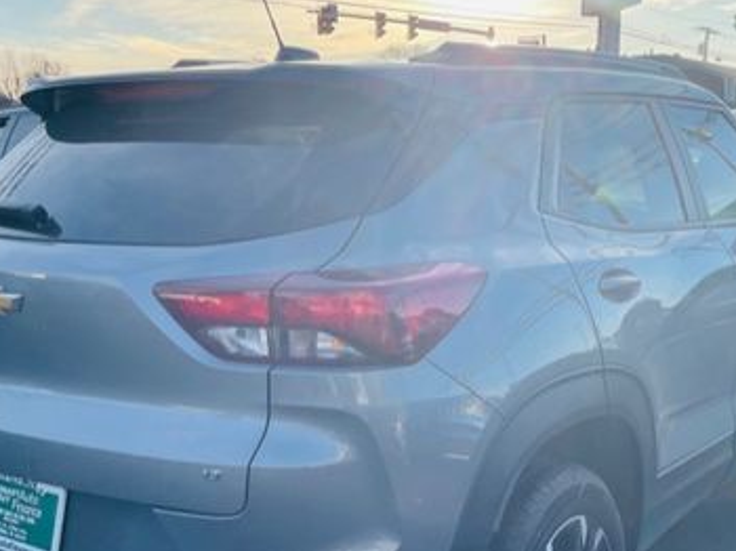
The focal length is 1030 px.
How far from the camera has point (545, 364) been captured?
2421 millimetres

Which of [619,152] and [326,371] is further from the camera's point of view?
[619,152]

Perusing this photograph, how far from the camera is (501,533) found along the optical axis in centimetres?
242

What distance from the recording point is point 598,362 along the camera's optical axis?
2.62 meters

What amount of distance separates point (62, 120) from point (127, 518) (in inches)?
47.3

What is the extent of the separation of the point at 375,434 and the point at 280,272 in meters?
0.39

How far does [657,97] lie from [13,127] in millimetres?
5229

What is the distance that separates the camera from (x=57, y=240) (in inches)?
100

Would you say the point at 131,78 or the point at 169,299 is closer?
the point at 169,299

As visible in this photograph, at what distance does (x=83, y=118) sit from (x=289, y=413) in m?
1.19

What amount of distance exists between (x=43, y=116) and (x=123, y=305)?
0.96m

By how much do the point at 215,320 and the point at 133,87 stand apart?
2.81 feet

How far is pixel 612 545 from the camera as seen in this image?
283 cm

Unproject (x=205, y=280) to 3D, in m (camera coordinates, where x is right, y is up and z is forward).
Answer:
(-0.34, -0.01, 2.20)

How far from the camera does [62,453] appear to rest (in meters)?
2.33

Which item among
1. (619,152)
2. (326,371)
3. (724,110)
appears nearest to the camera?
(326,371)

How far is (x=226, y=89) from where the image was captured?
2588 mm

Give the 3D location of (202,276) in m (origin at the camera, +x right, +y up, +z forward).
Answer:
(-0.35, 0.00, 2.21)

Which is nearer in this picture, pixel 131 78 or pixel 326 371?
pixel 326 371

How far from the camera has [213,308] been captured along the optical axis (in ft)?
7.17

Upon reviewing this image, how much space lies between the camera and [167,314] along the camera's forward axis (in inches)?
88.2

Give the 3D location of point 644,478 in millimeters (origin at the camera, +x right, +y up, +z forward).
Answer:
(815, -598, 2957)

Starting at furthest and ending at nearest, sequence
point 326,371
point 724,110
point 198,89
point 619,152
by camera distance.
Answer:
point 724,110 > point 619,152 > point 198,89 > point 326,371
